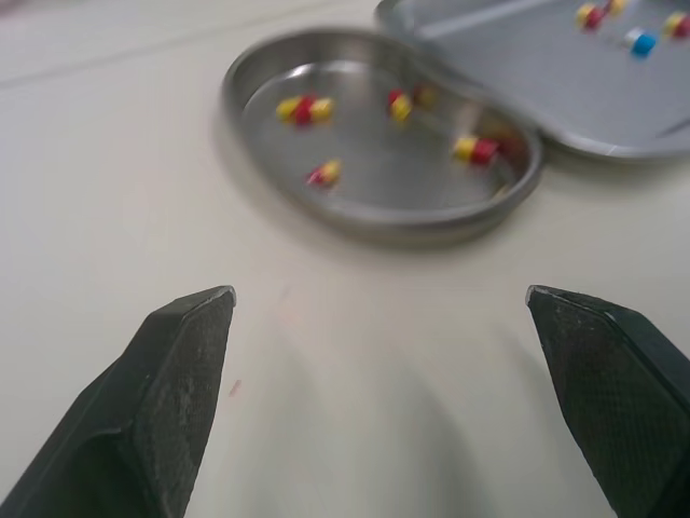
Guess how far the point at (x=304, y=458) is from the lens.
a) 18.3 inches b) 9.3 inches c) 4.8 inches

c) 4.8 inches

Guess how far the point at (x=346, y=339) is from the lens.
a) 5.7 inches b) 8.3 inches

a) 5.7 inches

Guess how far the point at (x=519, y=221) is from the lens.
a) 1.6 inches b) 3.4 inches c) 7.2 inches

c) 7.2 inches

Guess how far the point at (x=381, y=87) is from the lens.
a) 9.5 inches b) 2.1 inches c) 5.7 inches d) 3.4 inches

a) 9.5 inches

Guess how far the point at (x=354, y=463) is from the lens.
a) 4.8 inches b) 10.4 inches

a) 4.8 inches

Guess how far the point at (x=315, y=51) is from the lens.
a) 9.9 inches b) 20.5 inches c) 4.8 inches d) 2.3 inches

a) 9.9 inches

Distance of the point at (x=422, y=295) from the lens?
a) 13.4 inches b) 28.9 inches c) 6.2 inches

c) 6.2 inches

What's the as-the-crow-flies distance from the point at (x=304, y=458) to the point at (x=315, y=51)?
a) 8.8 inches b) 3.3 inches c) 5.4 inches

a) 8.8 inches

